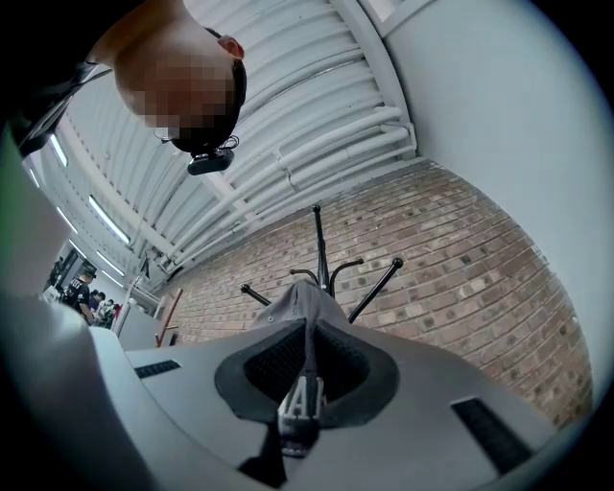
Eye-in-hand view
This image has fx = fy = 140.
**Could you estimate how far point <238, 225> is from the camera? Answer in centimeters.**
Roughly 143.8 centimeters from the viewpoint.

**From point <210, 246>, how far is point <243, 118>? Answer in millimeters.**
Just about 1495 millimeters.

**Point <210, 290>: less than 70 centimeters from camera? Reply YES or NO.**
NO.

